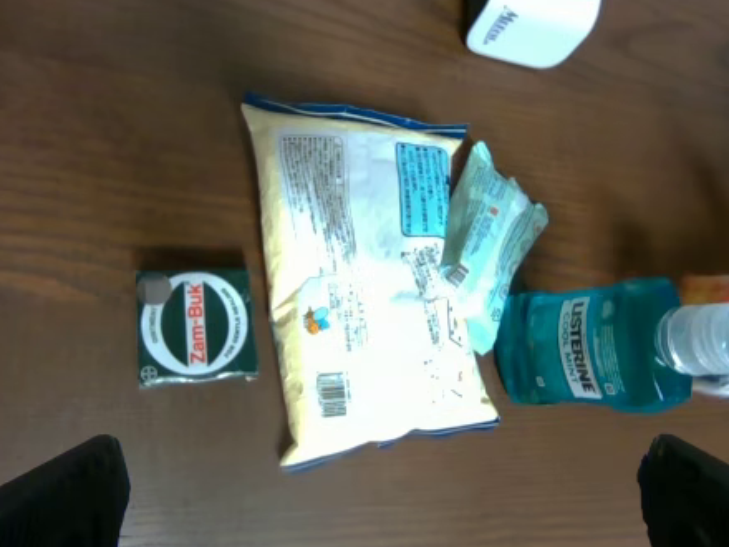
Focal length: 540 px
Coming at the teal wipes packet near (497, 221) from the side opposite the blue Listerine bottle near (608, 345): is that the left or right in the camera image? left
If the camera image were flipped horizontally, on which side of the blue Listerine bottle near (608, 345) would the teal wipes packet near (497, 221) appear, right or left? right
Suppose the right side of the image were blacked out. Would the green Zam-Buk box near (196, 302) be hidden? no
